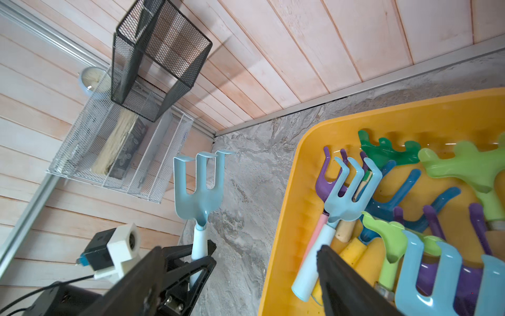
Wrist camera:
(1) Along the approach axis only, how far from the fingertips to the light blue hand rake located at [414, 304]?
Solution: 3.4 cm
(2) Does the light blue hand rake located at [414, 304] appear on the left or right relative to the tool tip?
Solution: right
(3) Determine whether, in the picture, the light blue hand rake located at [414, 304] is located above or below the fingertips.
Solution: below
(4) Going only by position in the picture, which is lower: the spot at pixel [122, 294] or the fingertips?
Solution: the spot at pixel [122, 294]
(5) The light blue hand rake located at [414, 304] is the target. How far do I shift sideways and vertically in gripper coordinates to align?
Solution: right: 17.0 cm, down: 11.3 cm
